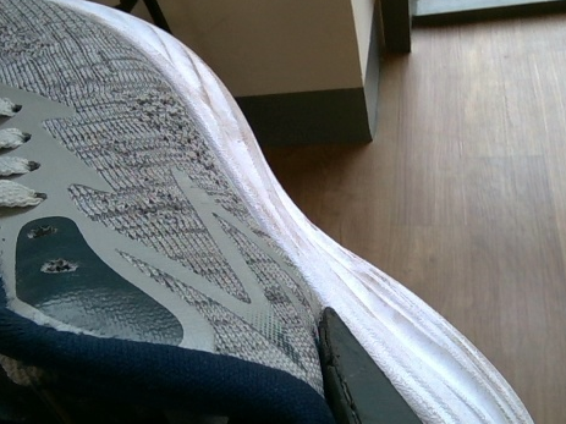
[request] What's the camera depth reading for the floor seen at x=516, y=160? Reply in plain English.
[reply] The depth is 735 millimetres.
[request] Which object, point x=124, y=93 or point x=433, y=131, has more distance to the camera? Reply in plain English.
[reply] Point x=433, y=131.
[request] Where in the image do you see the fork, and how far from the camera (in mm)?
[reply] I can't tell, because I don't see any fork.
